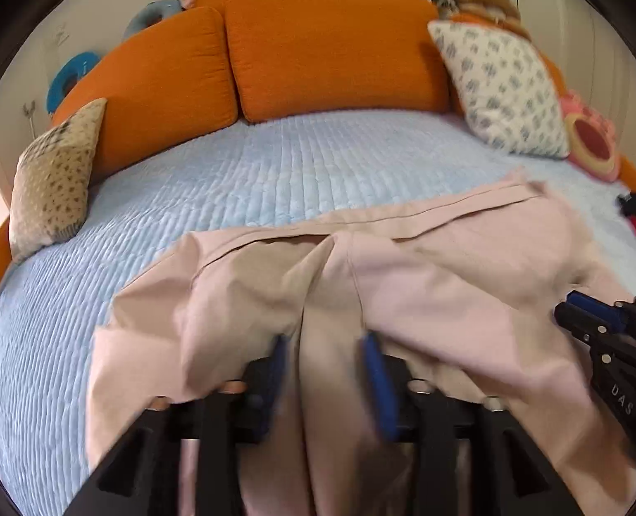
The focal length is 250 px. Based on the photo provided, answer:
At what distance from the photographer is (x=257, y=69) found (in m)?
0.527

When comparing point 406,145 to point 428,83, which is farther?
point 428,83

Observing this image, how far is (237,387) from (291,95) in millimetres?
699

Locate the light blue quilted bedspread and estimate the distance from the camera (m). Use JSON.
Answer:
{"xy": [246, 174], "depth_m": 0.415}

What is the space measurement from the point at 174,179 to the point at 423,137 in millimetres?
546

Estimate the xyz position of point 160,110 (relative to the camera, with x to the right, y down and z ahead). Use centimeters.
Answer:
(-43.3, -41.7, 52.1)

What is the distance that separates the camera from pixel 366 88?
577 mm

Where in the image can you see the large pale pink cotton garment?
[424,277]

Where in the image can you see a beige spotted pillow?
[52,174]

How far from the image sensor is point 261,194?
1.186 ft

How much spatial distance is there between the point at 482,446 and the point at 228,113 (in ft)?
2.584

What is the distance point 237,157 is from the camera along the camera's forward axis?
48.3 centimetres

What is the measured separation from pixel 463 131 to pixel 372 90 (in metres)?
0.269

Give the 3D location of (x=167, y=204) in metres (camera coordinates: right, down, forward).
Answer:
(-0.263, -0.097, 0.388)

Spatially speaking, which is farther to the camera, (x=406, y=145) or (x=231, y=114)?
(x=231, y=114)

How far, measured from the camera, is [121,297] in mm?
181

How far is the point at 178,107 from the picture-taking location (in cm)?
53.5

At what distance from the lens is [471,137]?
0.514 meters

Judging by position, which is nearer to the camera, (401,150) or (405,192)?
(405,192)

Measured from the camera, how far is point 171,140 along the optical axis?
1.939 feet
